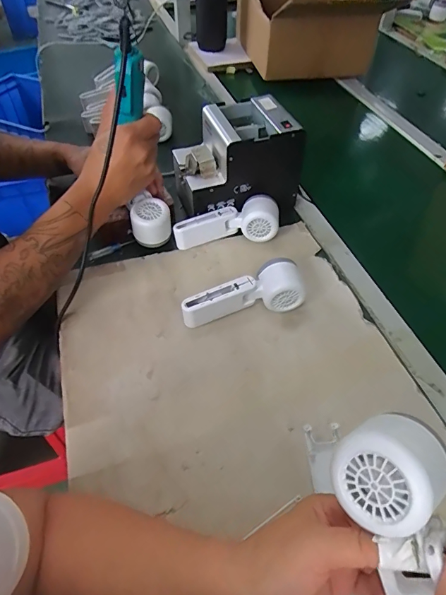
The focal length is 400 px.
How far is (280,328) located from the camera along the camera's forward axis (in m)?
0.525

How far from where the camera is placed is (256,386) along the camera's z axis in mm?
469

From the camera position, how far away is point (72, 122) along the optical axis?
2.908 ft

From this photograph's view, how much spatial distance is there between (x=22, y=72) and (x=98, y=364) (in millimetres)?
1903

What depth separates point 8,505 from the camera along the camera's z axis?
28.5cm

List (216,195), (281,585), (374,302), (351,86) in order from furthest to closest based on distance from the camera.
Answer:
(351,86) → (216,195) → (374,302) → (281,585)

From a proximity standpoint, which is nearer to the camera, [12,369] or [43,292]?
[43,292]

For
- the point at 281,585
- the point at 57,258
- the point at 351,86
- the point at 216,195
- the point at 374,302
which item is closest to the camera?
the point at 281,585

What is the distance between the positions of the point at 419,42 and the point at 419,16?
260mm

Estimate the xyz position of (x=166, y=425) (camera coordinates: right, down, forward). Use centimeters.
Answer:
(-6.3, 14.2, 44.4)

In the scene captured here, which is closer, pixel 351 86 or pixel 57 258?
pixel 57 258

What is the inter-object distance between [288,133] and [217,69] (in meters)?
0.602

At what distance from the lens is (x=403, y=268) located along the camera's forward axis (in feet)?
3.547

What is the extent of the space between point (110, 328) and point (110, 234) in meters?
0.164

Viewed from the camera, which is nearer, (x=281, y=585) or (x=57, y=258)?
(x=281, y=585)

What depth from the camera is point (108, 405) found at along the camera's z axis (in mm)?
460

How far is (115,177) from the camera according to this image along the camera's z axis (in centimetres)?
50.2

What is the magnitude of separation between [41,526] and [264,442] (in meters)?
0.225

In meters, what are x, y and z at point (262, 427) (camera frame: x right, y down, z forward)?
(0.044, 0.143, 0.443)

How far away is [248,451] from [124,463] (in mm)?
131

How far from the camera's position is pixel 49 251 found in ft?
1.573

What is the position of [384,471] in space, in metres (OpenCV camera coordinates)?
(0.090, 0.097, 0.223)

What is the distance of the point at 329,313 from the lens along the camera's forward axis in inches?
21.42
